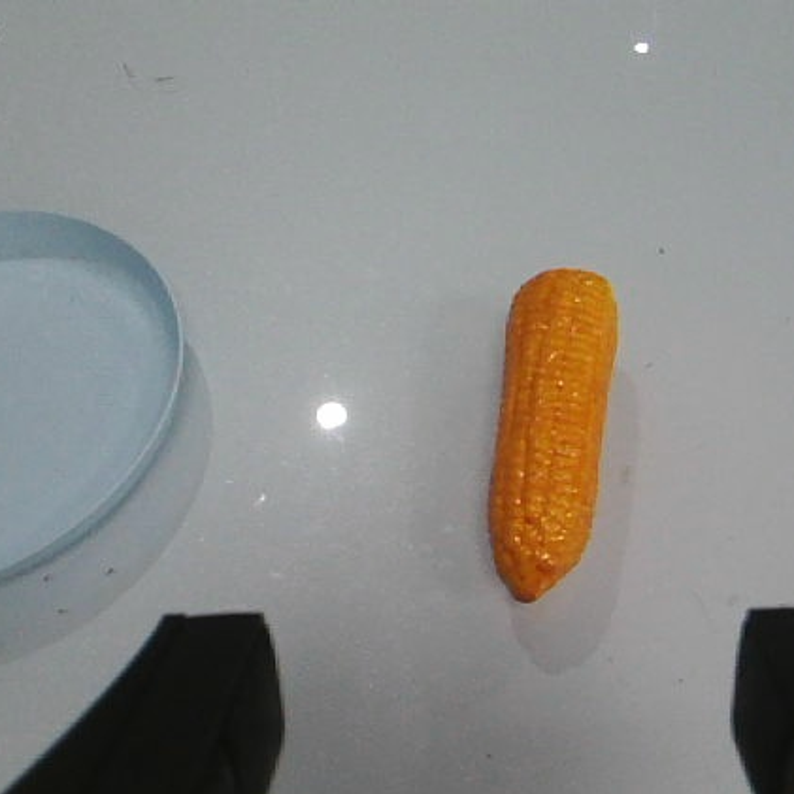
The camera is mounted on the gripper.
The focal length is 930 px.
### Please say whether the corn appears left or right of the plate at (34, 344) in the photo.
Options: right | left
right

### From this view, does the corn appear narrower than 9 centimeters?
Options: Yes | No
Yes

